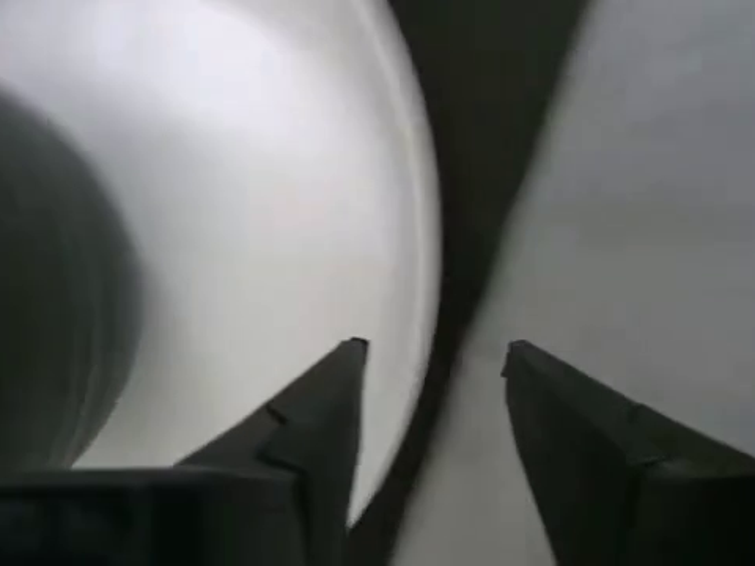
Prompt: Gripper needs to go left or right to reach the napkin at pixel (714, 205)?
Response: right

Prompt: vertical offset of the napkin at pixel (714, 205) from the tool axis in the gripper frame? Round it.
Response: up: 3 cm

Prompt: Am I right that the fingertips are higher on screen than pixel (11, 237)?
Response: no

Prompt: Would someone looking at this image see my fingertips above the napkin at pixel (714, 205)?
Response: no

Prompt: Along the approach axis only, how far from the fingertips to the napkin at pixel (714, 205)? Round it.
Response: around 3 cm

